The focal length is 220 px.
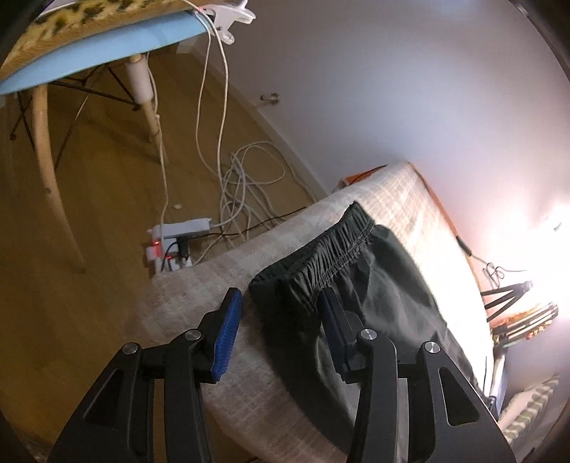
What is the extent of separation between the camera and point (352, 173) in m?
0.653

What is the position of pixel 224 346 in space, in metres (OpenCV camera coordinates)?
(-0.021, 0.040, 0.071)

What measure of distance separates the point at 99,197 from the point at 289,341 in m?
0.575

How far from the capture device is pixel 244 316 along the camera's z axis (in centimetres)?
11.3

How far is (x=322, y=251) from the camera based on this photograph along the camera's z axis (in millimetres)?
131

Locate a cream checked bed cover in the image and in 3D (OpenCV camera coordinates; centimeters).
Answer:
(200, 296), at (-4.5, 3.2, 11.1)

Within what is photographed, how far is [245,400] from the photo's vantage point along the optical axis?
9.0cm

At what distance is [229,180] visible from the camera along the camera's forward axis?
62.3 cm

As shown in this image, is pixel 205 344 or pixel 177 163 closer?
pixel 205 344

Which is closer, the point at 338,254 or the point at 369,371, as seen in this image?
the point at 369,371

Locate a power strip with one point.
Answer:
[175, 246]

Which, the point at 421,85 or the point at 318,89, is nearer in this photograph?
the point at 421,85

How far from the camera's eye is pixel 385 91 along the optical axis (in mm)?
462

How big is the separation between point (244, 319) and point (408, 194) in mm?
343

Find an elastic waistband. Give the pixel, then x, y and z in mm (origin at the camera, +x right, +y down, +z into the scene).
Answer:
(331, 246), at (32, 6, 140)

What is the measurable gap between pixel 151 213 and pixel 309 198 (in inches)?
20.71

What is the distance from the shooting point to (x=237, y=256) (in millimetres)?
140

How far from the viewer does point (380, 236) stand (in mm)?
177

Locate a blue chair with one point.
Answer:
(107, 46)

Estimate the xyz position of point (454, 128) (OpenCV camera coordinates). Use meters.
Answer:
(0.443, -0.279, 0.383)

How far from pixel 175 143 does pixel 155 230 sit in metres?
0.334
